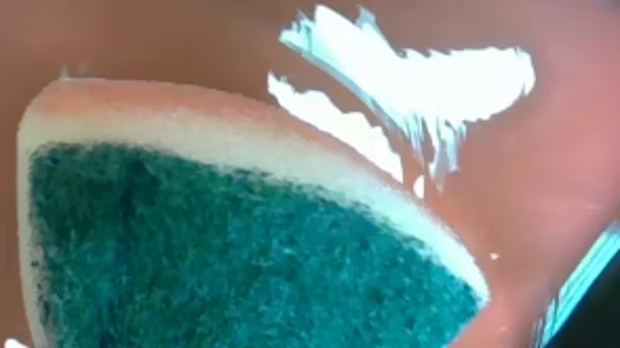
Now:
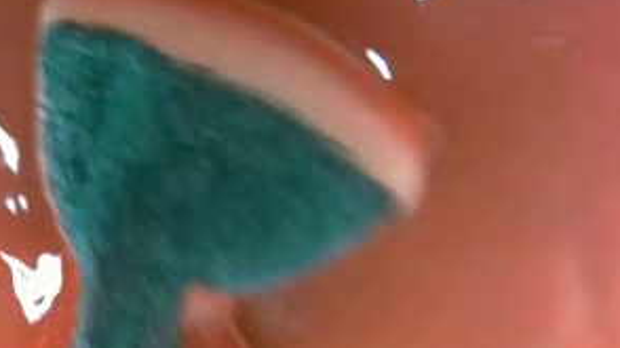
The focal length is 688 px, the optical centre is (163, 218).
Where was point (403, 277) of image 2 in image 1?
hidden
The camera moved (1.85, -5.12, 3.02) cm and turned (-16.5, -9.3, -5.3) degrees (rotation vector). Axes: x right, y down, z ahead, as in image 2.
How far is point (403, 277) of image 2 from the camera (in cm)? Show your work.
Match in image 1: hidden, so can't triangulate
Depth ~ 11.8 cm
